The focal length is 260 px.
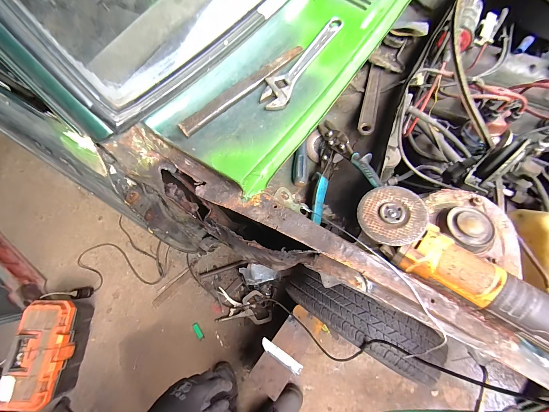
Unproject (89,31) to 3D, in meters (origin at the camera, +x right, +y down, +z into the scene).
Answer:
(-0.237, -0.223, 0.330)

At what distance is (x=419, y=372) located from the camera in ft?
2.176

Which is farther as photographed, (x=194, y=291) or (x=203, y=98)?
(x=194, y=291)

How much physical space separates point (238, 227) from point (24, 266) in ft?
4.492

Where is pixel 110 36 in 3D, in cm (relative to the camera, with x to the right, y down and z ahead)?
(-21.6, -22.2, 33.8)

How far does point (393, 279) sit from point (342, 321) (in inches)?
15.47

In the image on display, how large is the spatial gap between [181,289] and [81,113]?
1.094 meters

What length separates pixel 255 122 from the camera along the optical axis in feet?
1.241

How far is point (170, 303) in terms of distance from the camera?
4.147 feet

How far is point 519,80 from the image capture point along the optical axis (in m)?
0.623

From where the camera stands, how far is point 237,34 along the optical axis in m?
0.388

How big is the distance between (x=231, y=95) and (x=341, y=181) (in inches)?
9.41

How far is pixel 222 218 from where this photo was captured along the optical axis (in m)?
0.629

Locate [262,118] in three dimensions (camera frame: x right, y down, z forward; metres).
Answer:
(-0.018, -0.130, 0.380)

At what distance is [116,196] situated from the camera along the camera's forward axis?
40.7cm

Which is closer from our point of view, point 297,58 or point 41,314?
point 297,58

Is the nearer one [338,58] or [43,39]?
[43,39]

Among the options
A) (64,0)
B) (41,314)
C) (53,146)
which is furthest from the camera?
(41,314)

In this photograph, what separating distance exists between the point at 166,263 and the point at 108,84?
1.120 m

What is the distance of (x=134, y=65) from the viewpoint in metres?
0.357

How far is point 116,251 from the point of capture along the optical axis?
4.485ft

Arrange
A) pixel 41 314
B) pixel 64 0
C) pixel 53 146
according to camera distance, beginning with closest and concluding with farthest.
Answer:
pixel 64 0, pixel 53 146, pixel 41 314

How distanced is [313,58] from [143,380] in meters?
1.390
